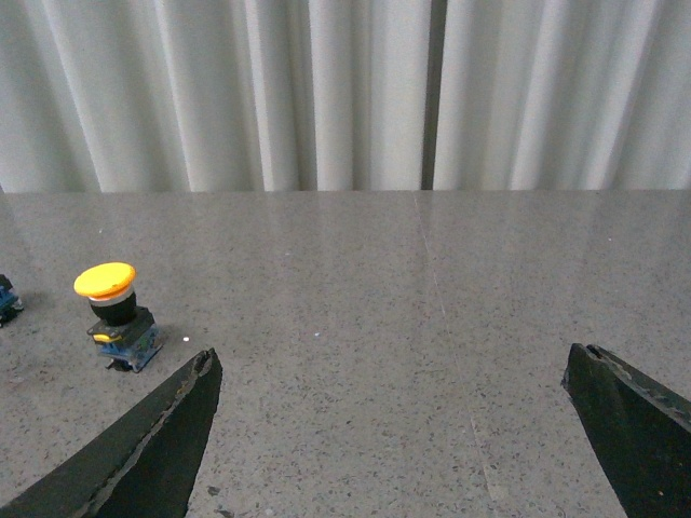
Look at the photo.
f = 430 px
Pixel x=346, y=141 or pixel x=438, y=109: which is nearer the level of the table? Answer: pixel x=346, y=141
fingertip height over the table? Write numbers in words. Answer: sixteen centimetres
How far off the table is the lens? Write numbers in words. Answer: twenty-three centimetres
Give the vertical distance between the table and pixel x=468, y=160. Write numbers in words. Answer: four centimetres
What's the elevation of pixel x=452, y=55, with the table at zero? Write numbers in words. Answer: eighteen centimetres
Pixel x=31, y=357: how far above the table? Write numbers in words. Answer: zero centimetres
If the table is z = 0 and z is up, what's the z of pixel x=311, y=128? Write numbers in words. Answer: eight centimetres
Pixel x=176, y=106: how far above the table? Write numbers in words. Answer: twelve centimetres
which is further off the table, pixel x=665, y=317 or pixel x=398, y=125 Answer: pixel x=398, y=125
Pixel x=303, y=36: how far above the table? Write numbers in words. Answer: twenty-one centimetres
